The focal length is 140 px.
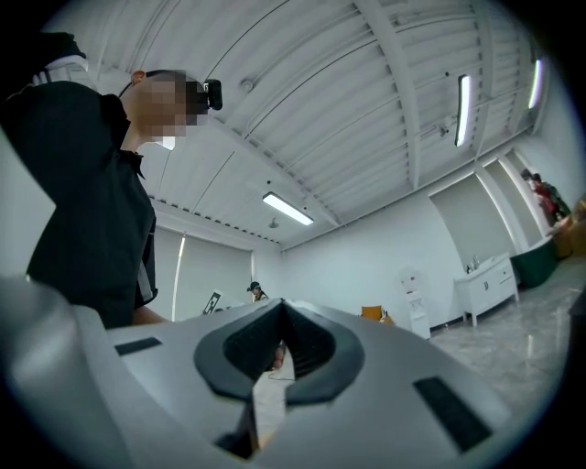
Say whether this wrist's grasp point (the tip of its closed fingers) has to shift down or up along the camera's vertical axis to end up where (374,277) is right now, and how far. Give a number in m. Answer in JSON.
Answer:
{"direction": "down", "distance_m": 0.886}

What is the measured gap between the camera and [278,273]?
402.2 cm

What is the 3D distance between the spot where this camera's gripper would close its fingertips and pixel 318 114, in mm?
1904

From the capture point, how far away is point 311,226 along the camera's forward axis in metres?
3.652

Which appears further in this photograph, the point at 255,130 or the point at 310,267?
the point at 310,267

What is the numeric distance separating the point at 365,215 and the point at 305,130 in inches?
98.16

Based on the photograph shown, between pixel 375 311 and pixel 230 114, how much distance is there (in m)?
3.910

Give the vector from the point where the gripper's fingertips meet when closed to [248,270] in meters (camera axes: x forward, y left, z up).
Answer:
(3.372, 0.968, -0.932)

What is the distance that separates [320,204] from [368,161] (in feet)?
3.936

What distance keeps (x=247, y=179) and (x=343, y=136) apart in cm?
153.4

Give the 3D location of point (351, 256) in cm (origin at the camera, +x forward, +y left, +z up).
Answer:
(304.7, -153.7, -56.3)

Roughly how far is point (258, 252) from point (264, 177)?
89.47 inches

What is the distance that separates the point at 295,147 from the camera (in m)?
1.670

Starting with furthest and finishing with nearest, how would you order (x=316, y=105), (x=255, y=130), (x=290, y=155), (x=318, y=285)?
1. (x=318, y=285)
2. (x=290, y=155)
3. (x=255, y=130)
4. (x=316, y=105)

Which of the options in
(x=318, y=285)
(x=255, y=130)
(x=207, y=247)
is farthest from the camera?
(x=318, y=285)

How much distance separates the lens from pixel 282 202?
2.065m

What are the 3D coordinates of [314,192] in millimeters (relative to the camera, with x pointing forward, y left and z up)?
(2404, -516, 727)

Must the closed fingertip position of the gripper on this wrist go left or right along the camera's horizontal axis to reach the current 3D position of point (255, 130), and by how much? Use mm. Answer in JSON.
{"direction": "left", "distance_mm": 351}

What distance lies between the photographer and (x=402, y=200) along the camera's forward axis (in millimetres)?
2563

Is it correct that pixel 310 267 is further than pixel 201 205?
Yes

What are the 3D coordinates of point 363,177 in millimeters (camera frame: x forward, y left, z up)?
(2241, -1417, 1026)

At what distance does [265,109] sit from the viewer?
3.944 ft

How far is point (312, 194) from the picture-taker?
240.6cm

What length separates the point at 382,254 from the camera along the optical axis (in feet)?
8.519

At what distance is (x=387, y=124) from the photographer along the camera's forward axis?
4.377ft

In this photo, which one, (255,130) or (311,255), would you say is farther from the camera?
(311,255)

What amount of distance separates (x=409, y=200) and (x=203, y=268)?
15.714 ft
